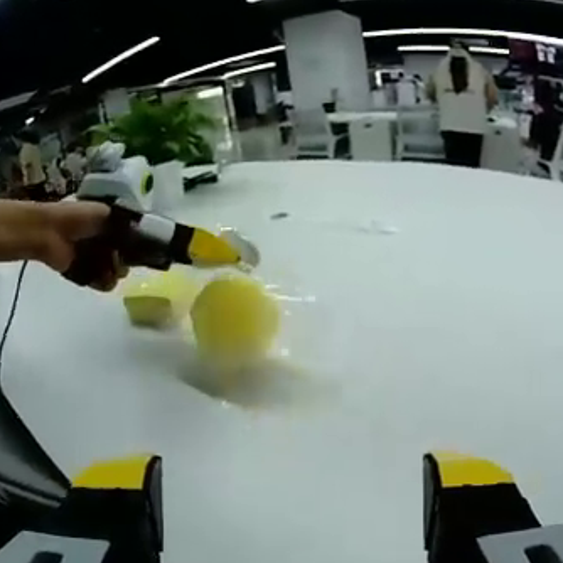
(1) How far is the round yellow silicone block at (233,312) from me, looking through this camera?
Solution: 316 millimetres
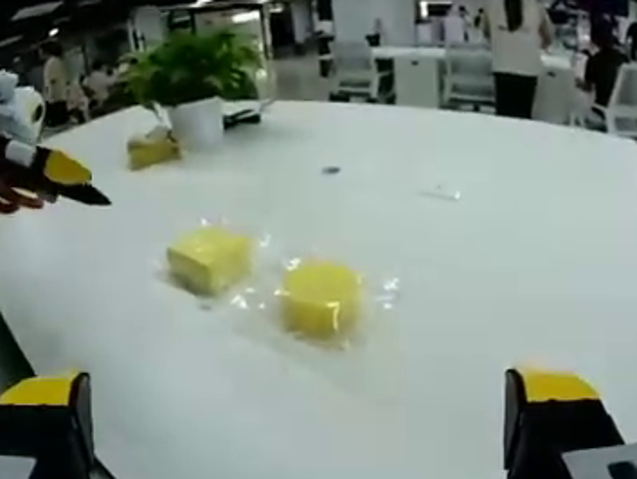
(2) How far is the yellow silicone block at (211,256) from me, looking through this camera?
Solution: 423 millimetres
